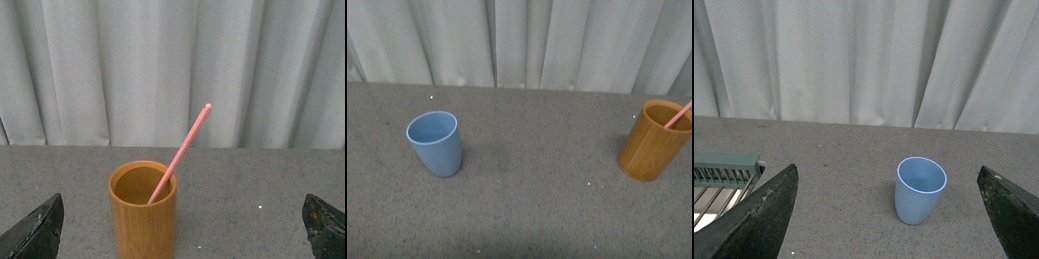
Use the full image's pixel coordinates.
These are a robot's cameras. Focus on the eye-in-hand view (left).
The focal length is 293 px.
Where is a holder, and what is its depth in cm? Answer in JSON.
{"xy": [144, 229], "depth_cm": 33.2}
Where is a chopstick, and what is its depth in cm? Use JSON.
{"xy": [179, 154], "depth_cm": 34.3}
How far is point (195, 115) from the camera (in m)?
0.64
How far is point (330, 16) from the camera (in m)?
0.56
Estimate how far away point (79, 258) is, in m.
0.40
